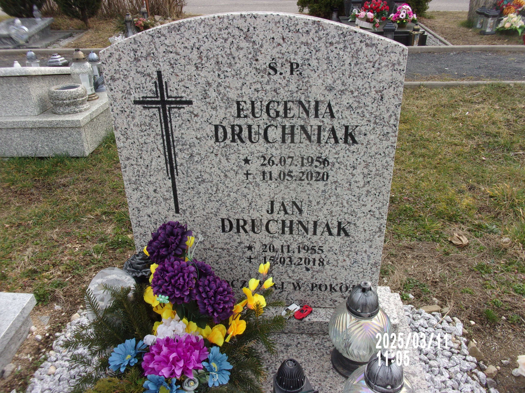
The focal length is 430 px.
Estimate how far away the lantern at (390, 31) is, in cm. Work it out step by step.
Endpoints: (390, 21), (390, 39)
Physical size ~ 23.8 cm
Size in the image = 39 - 21 = 18 px
Distance from the camera = focal length * physical size / size in the image = 430 * 23.8 / 18 = 568.6 cm
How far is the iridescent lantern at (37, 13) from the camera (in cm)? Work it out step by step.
Endpoints: (33, 5), (40, 21)
Physical size ~ 27.2 cm
Size in the image = sqrt((40 - 33)**2 + (21 - 5)**2) = 17 px
Distance from the camera = focal length * physical size / size in the image = 430 * 27.2 / 17 = 688.0 cm
